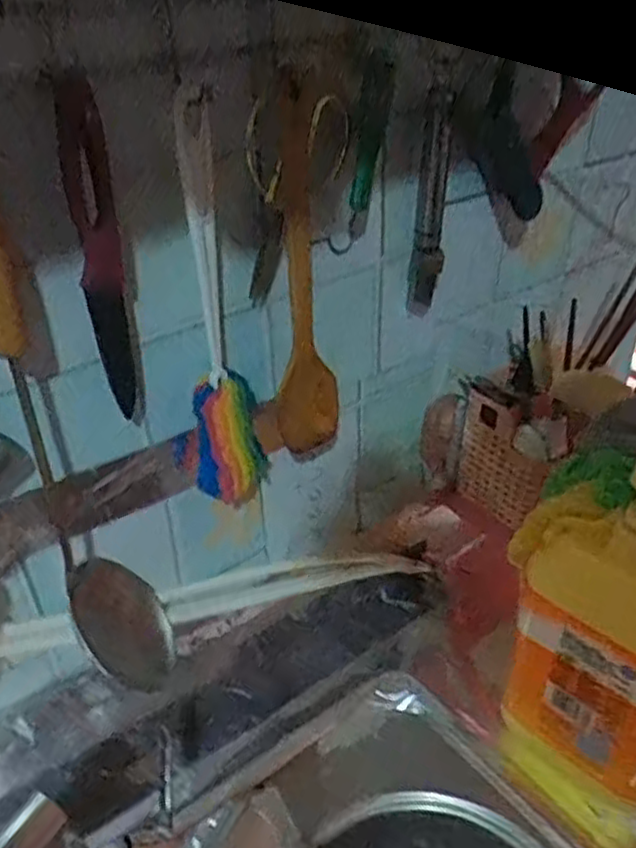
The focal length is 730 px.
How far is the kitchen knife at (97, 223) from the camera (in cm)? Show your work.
Opposite edges: (69, 70), (124, 418)
Real span parallel to the image plane: about 18.8 cm
Apparent span = sqrt((124 - 69)^2 + (418 - 70)^2) = 352 px
Distance from the camera = focal length * real span / apparent span = 730 * 18.8 / 352 = 39.0 cm
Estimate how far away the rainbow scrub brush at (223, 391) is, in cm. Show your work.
Opposite edges: (176, 91), (241, 506)
Real span parallel to the image plane: about 26.7 cm
Apparent span = sqrt((241 - 176)^2 + (506 - 91)^2) = 420 px
Distance from the camera = focal length * real span / apparent span = 730 * 26.7 / 420 = 46.4 cm
